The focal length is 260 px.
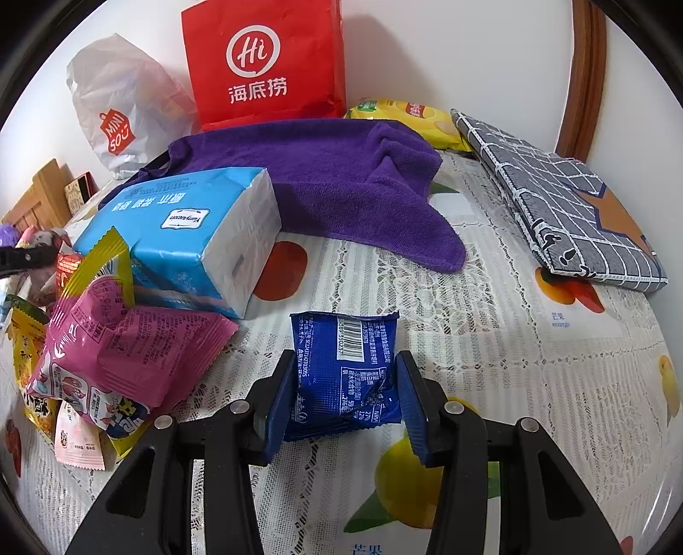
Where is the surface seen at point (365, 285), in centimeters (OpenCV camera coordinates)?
(1.1, -0.3, 15.7)

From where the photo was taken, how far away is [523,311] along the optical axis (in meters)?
0.14

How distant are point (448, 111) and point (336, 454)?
0.51 metres

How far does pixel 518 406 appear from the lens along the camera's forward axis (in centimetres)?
10.4

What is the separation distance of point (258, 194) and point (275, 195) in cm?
3.0

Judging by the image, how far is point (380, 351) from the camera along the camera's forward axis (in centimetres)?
11.6

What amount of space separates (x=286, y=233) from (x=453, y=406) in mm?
163

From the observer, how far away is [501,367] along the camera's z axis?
0.12 meters

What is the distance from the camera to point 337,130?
300 mm

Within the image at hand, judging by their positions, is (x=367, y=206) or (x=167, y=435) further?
(x=367, y=206)

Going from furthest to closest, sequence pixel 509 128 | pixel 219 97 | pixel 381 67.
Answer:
pixel 509 128, pixel 381 67, pixel 219 97

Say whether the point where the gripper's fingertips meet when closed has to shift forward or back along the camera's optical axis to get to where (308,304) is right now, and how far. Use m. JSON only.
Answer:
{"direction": "forward", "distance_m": 0.020}

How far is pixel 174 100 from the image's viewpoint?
0.28 meters

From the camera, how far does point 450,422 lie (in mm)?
67

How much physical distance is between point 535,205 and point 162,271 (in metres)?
0.27

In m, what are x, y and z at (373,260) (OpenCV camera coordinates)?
(0.017, -0.020, 0.171)

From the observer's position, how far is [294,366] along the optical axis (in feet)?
0.34

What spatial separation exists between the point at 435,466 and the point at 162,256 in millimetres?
138

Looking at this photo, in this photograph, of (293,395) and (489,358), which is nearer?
(293,395)

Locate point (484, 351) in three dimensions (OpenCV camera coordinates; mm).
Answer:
(74, 33, 126)

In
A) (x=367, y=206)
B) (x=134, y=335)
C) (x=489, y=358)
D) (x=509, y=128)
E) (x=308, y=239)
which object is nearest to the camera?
(x=134, y=335)

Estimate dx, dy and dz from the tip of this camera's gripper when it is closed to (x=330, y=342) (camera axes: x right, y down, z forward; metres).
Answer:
(-0.008, -0.014, -0.014)

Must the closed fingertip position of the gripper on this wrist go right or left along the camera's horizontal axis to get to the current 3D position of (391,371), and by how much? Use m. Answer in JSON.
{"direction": "right", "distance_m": 0.019}

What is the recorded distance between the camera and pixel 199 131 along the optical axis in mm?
345

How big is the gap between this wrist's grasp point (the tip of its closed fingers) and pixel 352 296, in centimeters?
4.0

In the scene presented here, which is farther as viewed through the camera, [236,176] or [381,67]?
[381,67]

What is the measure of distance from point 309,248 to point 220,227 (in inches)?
3.00
